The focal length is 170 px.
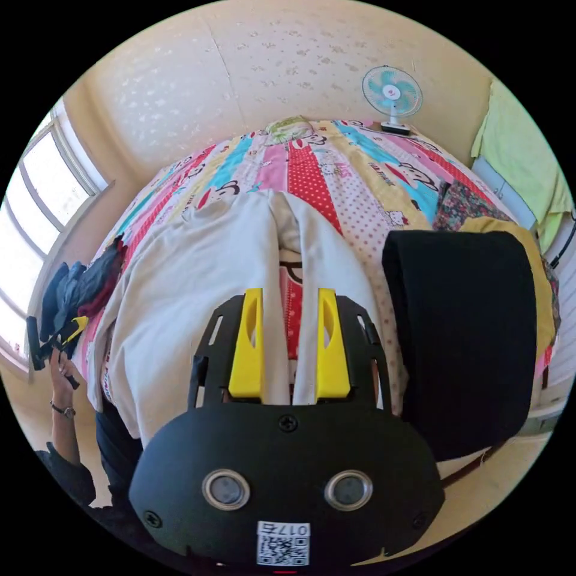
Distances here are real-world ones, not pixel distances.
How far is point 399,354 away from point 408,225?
263 millimetres

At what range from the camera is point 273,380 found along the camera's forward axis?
0.183m

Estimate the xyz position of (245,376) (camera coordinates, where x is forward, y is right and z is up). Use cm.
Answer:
(6.3, -1.8, -3.5)

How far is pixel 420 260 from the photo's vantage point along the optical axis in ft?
0.531

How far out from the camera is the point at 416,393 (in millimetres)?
124

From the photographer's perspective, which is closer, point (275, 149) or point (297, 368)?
point (297, 368)

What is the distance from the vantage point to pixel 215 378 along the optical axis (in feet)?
0.202

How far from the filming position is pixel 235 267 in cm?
30.3

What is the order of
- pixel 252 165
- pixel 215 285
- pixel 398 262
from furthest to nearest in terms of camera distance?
pixel 252 165, pixel 215 285, pixel 398 262

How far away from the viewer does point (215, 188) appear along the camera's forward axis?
52.0cm

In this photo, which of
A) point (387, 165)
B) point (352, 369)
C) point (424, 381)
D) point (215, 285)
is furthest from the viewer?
point (387, 165)

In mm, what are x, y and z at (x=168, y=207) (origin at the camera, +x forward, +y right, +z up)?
(541, -491, 345)

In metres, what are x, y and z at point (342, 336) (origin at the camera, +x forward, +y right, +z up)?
(0.079, 0.027, -0.023)

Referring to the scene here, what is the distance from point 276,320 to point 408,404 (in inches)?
8.19

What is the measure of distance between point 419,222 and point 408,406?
1.151ft

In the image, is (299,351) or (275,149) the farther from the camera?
(275,149)

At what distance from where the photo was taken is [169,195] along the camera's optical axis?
62.2 centimetres

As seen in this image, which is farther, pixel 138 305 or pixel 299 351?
pixel 138 305

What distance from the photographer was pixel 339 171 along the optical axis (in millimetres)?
409

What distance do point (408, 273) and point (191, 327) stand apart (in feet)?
1.083

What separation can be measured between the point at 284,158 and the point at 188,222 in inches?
17.90

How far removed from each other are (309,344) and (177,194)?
825 millimetres

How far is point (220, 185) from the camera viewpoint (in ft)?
1.726
